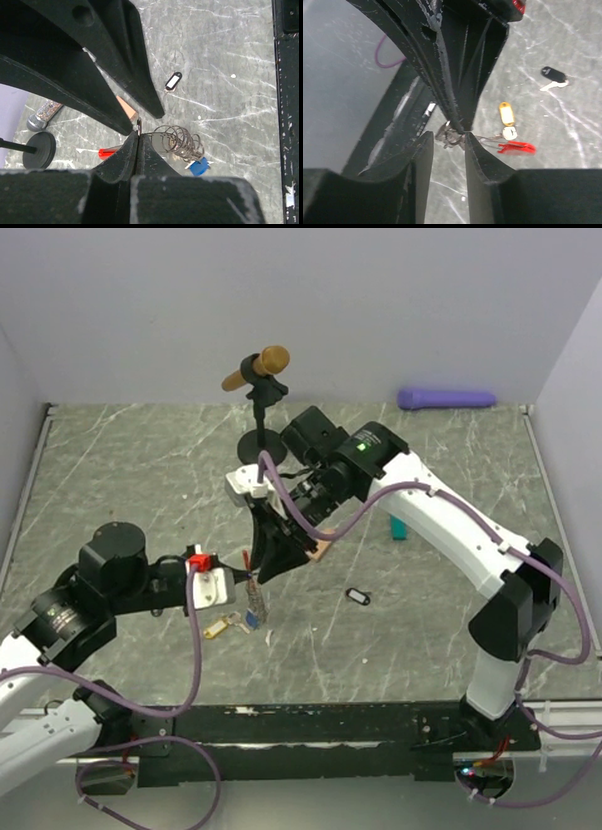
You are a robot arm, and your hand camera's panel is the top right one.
How far do the fingertips need to slide left or right to match up with the red clip at column 517, row 147? Give it in cm.
Answer: 12.1 centimetres to the right
How far away along the pointing direction is the yellow-tagged key at column 506, row 113 from the gripper fingertips? Give it in cm.
Answer: 16.9 centimetres
What left-right shift would put the TCP in line with the yellow-tagged key at column 506, row 113? Give it in cm.
Answer: 10.5 centimetres to the right
